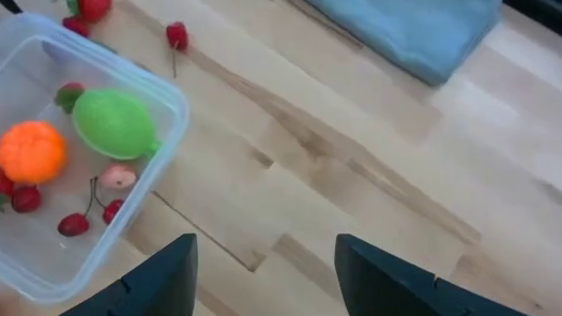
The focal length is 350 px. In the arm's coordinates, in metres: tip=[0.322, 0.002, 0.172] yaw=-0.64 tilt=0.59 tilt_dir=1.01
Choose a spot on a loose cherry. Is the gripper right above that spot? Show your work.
Loose cherry: at (178, 36)
Where the gripper would land: (268, 263)
Error right in the picture ~ -0.080 m
Error up in the picture ~ 0.203 m
Picture right, in the arm's axes = (cos(yaw), sin(yaw)) = (cos(-0.64), sin(-0.64)) = (0.802, -0.597)
Picture up, in the arm's axes = (-sin(yaw), cos(yaw)) = (0.597, 0.802)
Move = error right * picture right + error up * picture up = -0.080 * (0.802, -0.597) + 0.203 * (0.597, 0.802) = (0.057, 0.211) m
Goal = tip + move = (0.322, 0.002) + (0.057, 0.211) = (0.379, 0.213) m
Distance to move = sqrt(0.057**2 + 0.211**2) = 0.219 m
Lined up (within 0.02 m)? 0.219 >= 0.02, so no
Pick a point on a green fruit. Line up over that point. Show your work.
Green fruit: at (116, 120)
Where the gripper would land: (268, 263)
Error right in the picture ~ -0.113 m
Error up in the picture ~ 0.104 m
Picture right, in the arm's axes = (cos(yaw), sin(yaw)) = (cos(-0.64), sin(-0.64)) = (0.802, -0.597)
Picture up, in the arm's axes = (-sin(yaw), cos(yaw)) = (0.597, 0.802)
Move = error right * picture right + error up * picture up = -0.113 * (0.802, -0.597) + 0.104 * (0.597, 0.802) = (-0.029, 0.151) m
Goal = tip + move = (0.322, 0.002) + (-0.029, 0.151) = (0.293, 0.153) m
Distance to move = sqrt((-0.029)**2 + 0.151**2) = 0.154 m
Lined up to begin with (within 0.02 m)? 0.154 >= 0.02, so no
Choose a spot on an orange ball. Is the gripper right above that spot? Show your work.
Orange ball: at (33, 151)
Where the gripper would land: (268, 263)
Error right in the picture ~ -0.182 m
Error up in the picture ~ 0.083 m
Picture right, in the arm's axes = (cos(yaw), sin(yaw)) = (cos(-0.64), sin(-0.64)) = (0.802, -0.597)
Picture up, in the arm's axes = (-sin(yaw), cos(yaw)) = (0.597, 0.802)
Move = error right * picture right + error up * picture up = -0.182 * (0.802, -0.597) + 0.083 * (0.597, 0.802) = (-0.096, 0.175) m
Goal = tip + move = (0.322, 0.002) + (-0.096, 0.175) = (0.226, 0.177) m
Distance to move = sqrt((-0.096)**2 + 0.175**2) = 0.200 m
Lined up (within 0.02 m)? 0.200 >= 0.02, so no
